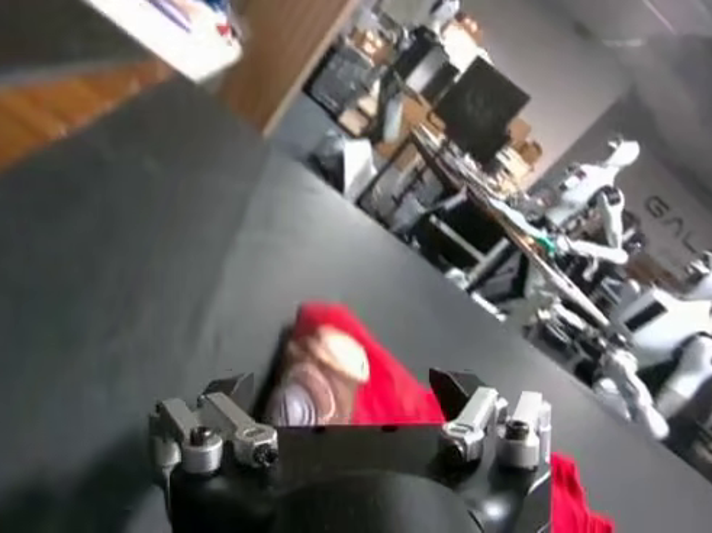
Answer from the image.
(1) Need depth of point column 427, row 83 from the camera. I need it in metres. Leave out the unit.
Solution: 2.97
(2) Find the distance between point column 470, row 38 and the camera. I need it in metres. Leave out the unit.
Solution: 6.83
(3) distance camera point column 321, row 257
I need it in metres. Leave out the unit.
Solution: 0.44
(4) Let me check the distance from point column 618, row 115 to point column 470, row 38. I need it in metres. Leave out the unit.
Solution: 2.25
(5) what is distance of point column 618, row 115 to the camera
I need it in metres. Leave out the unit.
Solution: 6.57
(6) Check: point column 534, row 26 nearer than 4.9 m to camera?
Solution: no
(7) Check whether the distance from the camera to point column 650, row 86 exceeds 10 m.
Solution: no
